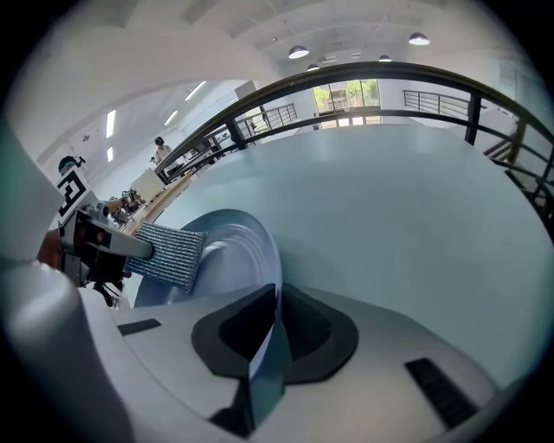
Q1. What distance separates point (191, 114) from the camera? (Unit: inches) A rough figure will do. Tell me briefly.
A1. Estimated at 156 inches.

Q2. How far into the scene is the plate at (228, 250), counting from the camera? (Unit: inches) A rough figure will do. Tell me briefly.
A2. Approximately 7 inches.

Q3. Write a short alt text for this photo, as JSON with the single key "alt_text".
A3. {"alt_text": "Fisheye view from a gripper holding a blue plate beside a textured grey pad, over a pale table in a bright room"}

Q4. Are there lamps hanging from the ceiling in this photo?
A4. Yes, there are.

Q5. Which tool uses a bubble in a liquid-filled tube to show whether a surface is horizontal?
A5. A spirit level.

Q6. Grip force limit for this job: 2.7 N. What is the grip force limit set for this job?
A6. The grip force limit is 2.7 N.

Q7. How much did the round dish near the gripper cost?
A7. The photo can't show what the dish cost, so I can't tell.

